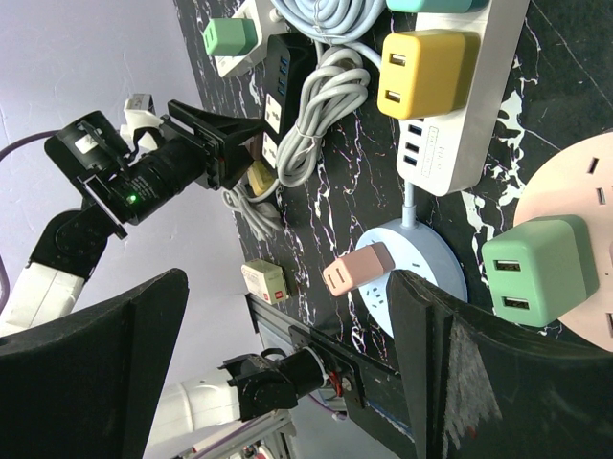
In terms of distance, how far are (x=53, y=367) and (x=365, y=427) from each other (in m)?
0.533

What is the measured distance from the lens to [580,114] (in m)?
0.190

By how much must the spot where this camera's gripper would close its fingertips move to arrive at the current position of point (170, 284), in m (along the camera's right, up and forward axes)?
(-0.039, -0.001, -0.021)

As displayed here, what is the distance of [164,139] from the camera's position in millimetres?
465

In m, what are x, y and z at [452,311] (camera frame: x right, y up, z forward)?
(0.037, -0.020, 0.097)

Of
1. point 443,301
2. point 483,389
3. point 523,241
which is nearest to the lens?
point 483,389

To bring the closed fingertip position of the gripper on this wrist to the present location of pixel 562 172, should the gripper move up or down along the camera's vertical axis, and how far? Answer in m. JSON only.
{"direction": "up", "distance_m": 0.046}

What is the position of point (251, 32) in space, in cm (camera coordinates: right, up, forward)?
(-5.8, 21.1, 39.2)

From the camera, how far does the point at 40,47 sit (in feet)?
2.064

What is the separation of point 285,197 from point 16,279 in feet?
1.621

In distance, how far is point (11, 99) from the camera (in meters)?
0.616

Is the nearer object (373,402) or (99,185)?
(99,185)

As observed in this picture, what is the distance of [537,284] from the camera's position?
0.158 meters

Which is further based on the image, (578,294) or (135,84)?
(135,84)

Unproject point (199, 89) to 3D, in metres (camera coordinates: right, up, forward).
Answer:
(-0.205, 0.275, 0.717)

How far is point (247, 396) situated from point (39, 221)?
0.476 meters

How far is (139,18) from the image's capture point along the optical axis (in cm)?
69.5

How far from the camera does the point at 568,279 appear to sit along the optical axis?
0.165 metres

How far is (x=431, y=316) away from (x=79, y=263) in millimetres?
387

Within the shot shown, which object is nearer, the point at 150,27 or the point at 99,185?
the point at 99,185

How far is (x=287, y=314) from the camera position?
0.659m

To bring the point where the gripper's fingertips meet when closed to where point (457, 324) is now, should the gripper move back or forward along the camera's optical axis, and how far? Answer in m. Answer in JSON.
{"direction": "back", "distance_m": 0.062}

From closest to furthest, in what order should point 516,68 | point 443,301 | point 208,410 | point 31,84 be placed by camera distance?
point 443,301
point 516,68
point 208,410
point 31,84

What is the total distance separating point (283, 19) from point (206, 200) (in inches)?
17.71

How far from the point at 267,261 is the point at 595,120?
53.7 centimetres

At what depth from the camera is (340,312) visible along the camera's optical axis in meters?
0.482

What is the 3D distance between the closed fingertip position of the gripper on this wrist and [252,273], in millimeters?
506
